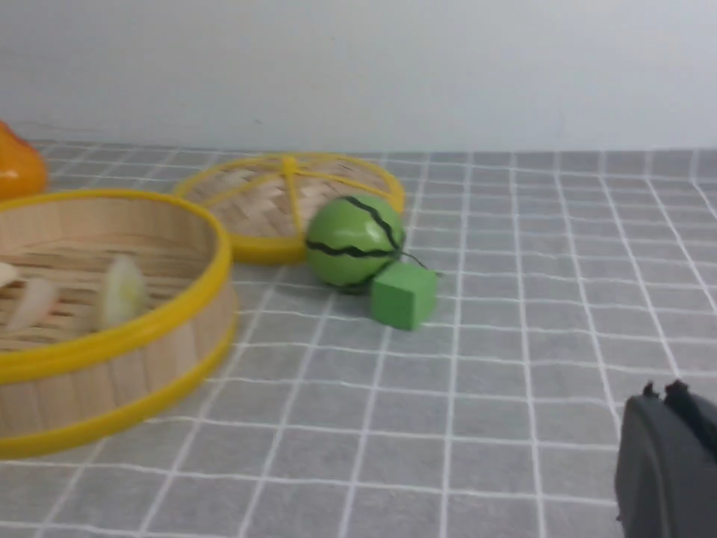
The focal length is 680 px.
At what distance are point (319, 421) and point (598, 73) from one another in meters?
0.52

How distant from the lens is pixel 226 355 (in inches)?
17.99

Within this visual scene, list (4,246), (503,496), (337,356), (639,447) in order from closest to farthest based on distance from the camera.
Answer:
(639,447) < (503,496) < (337,356) < (4,246)

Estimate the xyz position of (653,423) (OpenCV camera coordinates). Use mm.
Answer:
(42, 22, 95)

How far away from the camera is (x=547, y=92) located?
73.5cm

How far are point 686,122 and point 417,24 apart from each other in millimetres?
315

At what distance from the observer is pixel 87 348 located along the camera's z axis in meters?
0.36

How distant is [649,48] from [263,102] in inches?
16.54

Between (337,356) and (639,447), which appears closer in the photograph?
(639,447)

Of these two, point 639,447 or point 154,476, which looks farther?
point 154,476

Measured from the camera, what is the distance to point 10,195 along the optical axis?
614 mm

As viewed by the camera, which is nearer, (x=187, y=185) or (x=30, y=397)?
(x=30, y=397)

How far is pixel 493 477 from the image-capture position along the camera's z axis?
0.36 m

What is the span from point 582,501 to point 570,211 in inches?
14.33

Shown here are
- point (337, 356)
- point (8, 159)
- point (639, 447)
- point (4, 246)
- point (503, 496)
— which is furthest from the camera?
point (8, 159)

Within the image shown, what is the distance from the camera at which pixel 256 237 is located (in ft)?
1.88

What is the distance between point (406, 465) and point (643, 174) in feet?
1.64

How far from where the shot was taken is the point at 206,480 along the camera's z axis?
36.3 centimetres

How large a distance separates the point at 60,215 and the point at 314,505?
12.57 inches

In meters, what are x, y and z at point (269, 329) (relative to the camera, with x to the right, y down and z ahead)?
(-0.063, 0.043, 0.483)

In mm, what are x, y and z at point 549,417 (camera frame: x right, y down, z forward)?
(114, 89, 398)

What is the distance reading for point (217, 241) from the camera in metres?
0.47

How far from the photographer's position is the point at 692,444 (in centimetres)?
9.0
